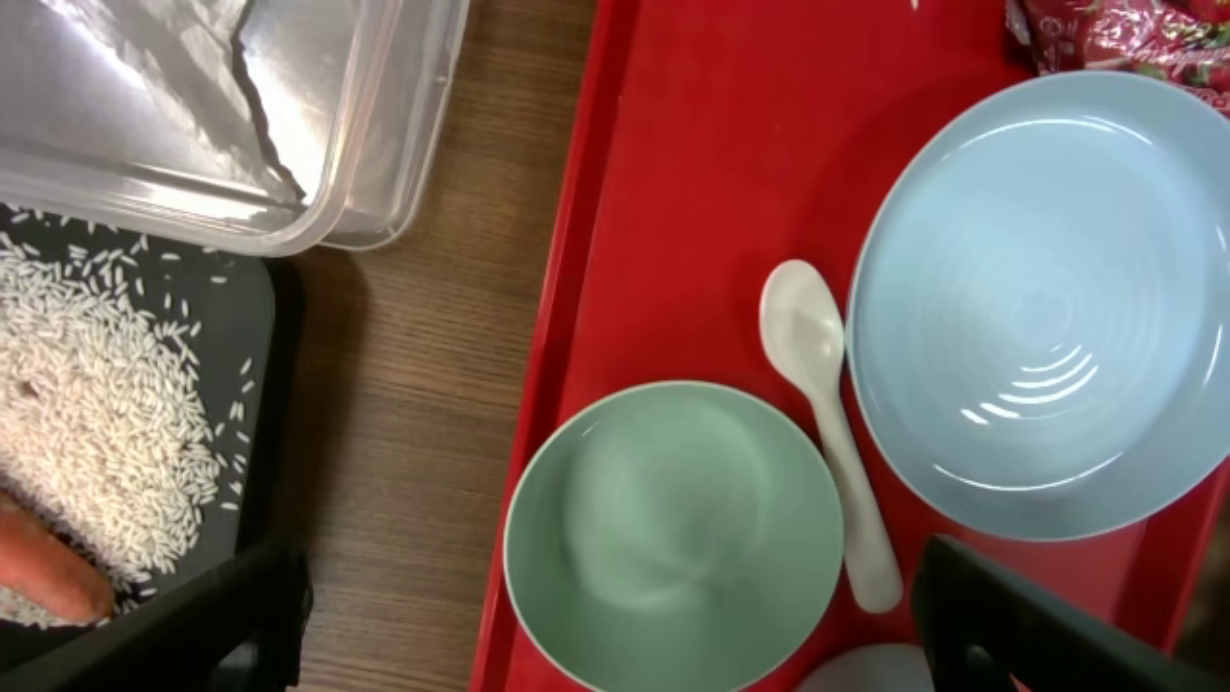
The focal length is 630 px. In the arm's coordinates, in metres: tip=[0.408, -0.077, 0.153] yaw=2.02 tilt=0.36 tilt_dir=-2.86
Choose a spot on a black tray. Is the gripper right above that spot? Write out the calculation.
Black tray: at (245, 308)
Where the gripper would land: (590, 412)
Gap right in the image ≈ -0.133 m
Gap up in the image ≈ 0.032 m
Image right, in the arm's axes = (cos(yaw), sin(yaw)) = (cos(2.02), sin(2.02)) = (-0.434, 0.901)
Image up, in the arm's axes = (-sin(yaw), cos(yaw)) = (-0.901, -0.434)
Move = gap right × image right + gap up × image up = -0.133 × (-0.434, 0.901) + 0.032 × (-0.901, -0.434) = (0.029, -0.134) m
Goal = tip + move = (0.408, -0.077) + (0.029, -0.134) = (0.437, -0.211) m
Length of the move = √(0.029² + (-0.134)²) = 0.137 m
Lined up (within 0.02 m)? 0.137 ≥ 0.02, so no
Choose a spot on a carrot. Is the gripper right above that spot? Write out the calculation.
Carrot: at (49, 575)
Where the gripper would land: (590, 412)
Gap right in the image ≈ -0.200 m
Gap up in the image ≈ -0.068 m
Image right, in the arm's axes = (cos(yaw), sin(yaw)) = (cos(2.02), sin(2.02)) = (-0.434, 0.901)
Image up, in the arm's axes = (-sin(yaw), cos(yaw)) = (-0.901, -0.434)
Move = gap right × image right + gap up × image up = -0.200 × (-0.434, 0.901) + (-0.068) × (-0.901, -0.434) = (0.148, -0.151) m
Goal = tip + move = (0.408, -0.077) + (0.148, -0.151) = (0.556, -0.228) m
Length of the move = √(0.148² + (-0.151)²) = 0.211 m
Lined up (within 0.02 m)? 0.211 ≥ 0.02, so no
